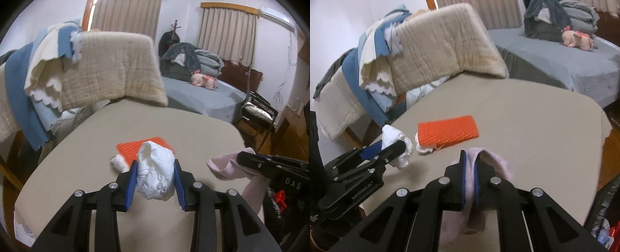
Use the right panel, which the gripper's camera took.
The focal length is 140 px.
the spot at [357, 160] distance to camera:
14.7 cm
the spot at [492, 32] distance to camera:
148.8 cm
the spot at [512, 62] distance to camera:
86.4 cm
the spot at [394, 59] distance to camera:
40.8 cm
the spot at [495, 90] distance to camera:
39.7 cm
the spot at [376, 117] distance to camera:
46.0 cm
